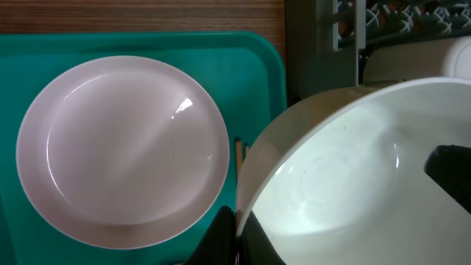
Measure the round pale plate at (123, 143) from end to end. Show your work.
Physical span ≈ 18.3 cm
Edges: (122, 56), (122, 248)
Apparent span = 248 - 56 = 192 px
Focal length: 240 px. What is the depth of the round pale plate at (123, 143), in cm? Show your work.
Depth = focal length * physical span / apparent span = 240 * 18.3 / 192 = 22.9 cm
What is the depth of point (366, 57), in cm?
27.8
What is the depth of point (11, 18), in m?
0.206
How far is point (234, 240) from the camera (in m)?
0.071
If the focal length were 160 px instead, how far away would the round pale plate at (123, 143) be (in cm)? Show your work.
Depth = focal length * physical span / apparent span = 160 * 18.3 / 192 = 15.2 cm
